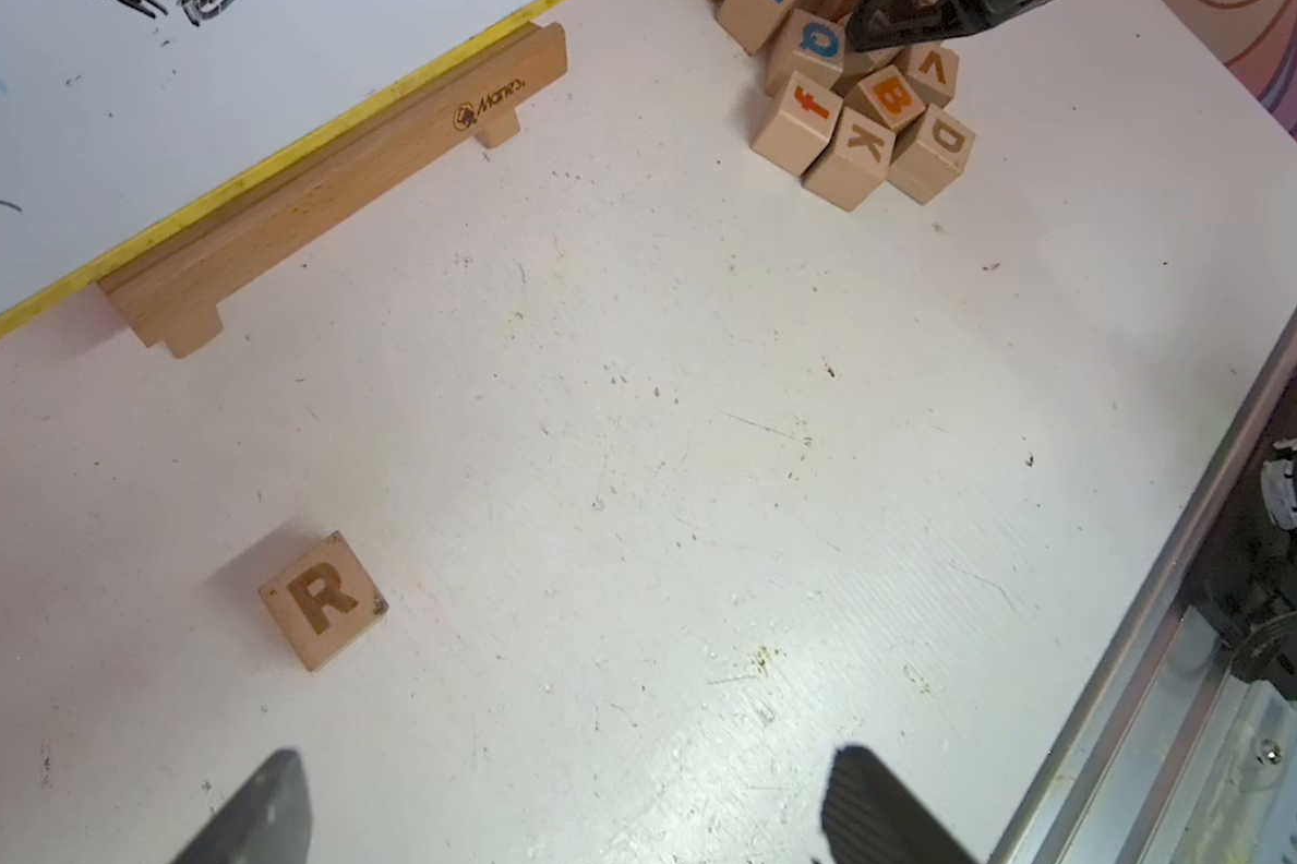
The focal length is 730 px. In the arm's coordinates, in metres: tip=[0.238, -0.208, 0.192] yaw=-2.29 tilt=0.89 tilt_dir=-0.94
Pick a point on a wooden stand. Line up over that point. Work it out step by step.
Wooden stand: pixel (168, 291)
Going straight down, the gripper lands at: (431, 737)
Gap right in the picture ≈ -0.095 m
Gap up in the picture ≈ 0.121 m
Picture right, in the arm's axes = (cos(yaw), sin(yaw)) = (cos(-2.29), sin(-2.29)) = (-0.659, -0.752)
Picture up, in the arm's axes = (-sin(yaw), cos(yaw)) = (0.752, -0.659)
Move = gap right × picture right + gap up × picture up = -0.095 × (-0.659, -0.752) + 0.121 × (0.752, -0.659) = (0.154, -0.008) m
Target = tip + move = (0.238, -0.208) + (0.154, -0.008) = (0.392, -0.216) m
Length of the move = √(0.154² + (-0.008)²) = 0.154 m
Lined up before moving (within 0.02 m)? 0.154 ≥ 0.02, so no
